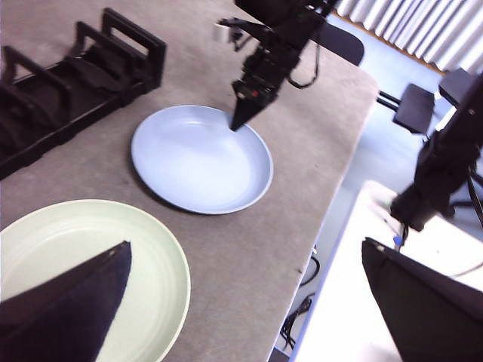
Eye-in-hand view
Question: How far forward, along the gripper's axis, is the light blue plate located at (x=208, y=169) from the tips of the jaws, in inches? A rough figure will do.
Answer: 14 in

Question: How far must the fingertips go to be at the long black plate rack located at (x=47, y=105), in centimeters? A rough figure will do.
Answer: 45 cm

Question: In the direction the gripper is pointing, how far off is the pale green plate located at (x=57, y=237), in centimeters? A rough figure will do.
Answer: 21 cm

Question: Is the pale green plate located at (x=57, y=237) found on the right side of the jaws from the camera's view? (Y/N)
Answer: N

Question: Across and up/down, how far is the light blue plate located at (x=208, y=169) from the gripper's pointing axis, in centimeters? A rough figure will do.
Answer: left by 6 cm; down by 9 cm

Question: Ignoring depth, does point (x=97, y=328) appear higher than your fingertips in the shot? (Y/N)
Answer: N

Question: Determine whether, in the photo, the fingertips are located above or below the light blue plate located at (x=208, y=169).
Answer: below

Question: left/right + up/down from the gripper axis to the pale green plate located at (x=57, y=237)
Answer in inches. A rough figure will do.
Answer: left by 8 in; down by 4 in

